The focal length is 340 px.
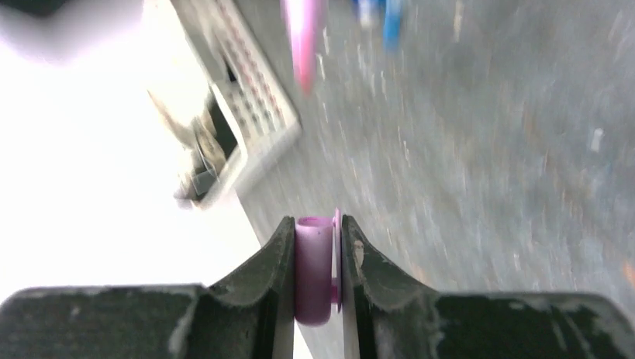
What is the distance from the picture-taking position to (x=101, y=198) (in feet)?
1.75

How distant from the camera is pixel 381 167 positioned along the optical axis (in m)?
0.32

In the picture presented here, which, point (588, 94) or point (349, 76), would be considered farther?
point (349, 76)

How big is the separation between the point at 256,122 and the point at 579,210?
28.3 centimetres

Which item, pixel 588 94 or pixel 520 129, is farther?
pixel 520 129

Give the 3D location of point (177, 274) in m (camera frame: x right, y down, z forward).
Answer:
(-0.239, 0.163, 0.576)

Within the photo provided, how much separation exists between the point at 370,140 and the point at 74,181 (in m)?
0.47

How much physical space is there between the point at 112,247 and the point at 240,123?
0.35m

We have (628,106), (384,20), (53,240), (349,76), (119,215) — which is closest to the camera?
(628,106)

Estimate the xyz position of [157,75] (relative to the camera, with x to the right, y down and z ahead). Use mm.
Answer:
(-191, -125, 404)

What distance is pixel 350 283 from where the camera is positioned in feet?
0.25

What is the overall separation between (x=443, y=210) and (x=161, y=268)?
479mm

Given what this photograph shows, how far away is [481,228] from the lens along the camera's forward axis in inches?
10.25

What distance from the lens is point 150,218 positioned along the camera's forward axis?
56.7cm

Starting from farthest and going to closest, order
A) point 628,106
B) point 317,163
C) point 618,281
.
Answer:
point 317,163 → point 618,281 → point 628,106

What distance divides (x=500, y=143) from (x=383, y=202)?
134 mm

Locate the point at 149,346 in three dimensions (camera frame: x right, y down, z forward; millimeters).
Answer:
(-16, 16, 32)

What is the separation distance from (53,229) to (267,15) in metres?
0.44

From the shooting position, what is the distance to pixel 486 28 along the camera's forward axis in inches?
8.01

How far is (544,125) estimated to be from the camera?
0.20 meters

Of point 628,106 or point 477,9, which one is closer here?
point 628,106

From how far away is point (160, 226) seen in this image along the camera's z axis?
0.57m

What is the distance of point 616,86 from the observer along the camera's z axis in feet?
0.55
